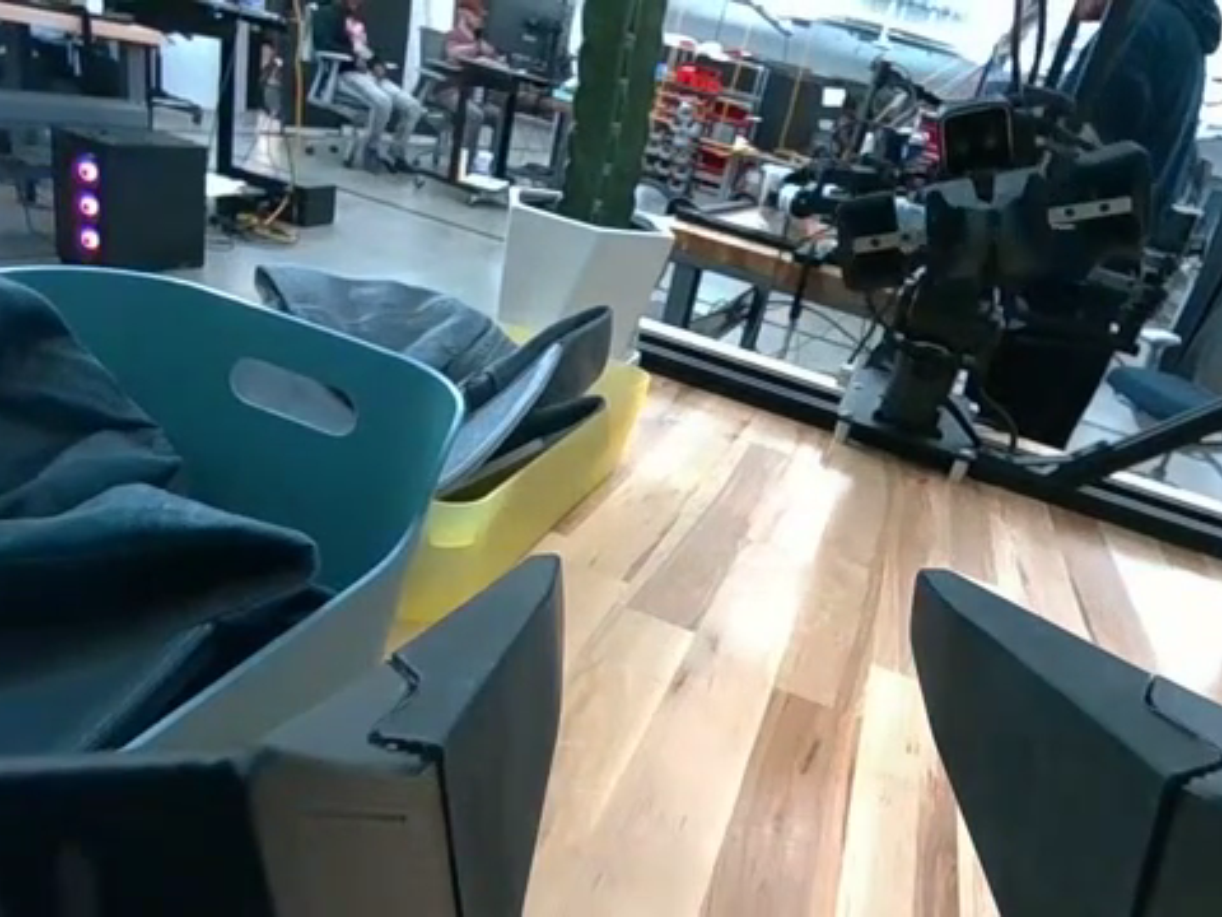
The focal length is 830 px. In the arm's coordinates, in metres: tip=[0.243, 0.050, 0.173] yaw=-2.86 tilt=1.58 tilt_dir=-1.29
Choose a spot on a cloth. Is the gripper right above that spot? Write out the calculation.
Cloth: pixel (49, 548)
Spot straight below the gripper: below the image
Gap right in the image ~ -0.164 m
Gap up in the image ~ 0.093 m
Image right, in the arm's axes = (cos(yaw), sin(yaw)) = (cos(-2.86), sin(-2.86)) = (-0.961, -0.278)
Image up, in the arm's axes = (-sin(yaw), cos(yaw)) = (0.278, -0.961)
Move = gap right * image right + gap up * image up = -0.164 * (-0.961, -0.278) + 0.093 * (0.278, -0.961) = (0.183, -0.044) m
Target = tip + move = (0.243, 0.050) + (0.183, -0.044) = (0.426, 0.006) m
Distance to move = sqrt(0.183**2 + (-0.044)**2) = 0.188 m
Lined up (within 0.02 m)? 0.188 >= 0.02, so no
